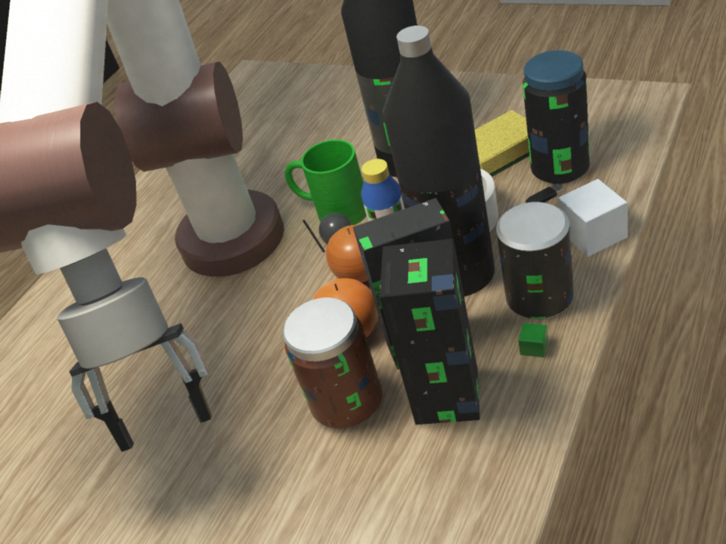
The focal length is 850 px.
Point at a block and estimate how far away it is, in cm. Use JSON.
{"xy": [595, 217], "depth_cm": 94.2}
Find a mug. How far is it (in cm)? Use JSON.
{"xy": [332, 183], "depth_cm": 105.6}
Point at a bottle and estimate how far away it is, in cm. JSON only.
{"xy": [439, 152], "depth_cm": 83.5}
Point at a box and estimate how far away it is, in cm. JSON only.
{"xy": [430, 330], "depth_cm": 75.8}
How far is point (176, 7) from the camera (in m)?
0.920
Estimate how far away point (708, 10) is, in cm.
246.4
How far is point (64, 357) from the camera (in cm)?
104.1
